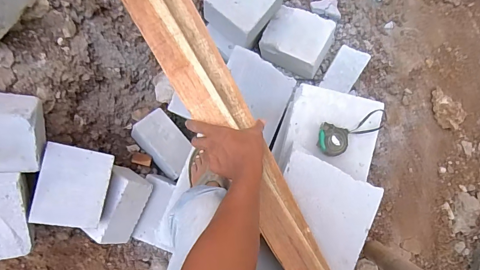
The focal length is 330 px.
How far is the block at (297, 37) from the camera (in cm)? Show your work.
Opposite edges: (267, 25), (327, 53)
Real span ≈ 21.6 cm
Span in pixels = √((327 - 267)² + (53 - 25)²) = 66 px
Depth = focal length × real span / span in pixels = 330 × 21.6 / 66 = 108.0 cm
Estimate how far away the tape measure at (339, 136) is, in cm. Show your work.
Opposite edges: (316, 143), (381, 127)
Real span ≈ 14.5 cm
Span in pixels = √((381 - 316)² + (143 - 127)²) = 67 px
Depth = focal length × real span / span in pixels = 330 × 14.5 / 67 = 71.4 cm
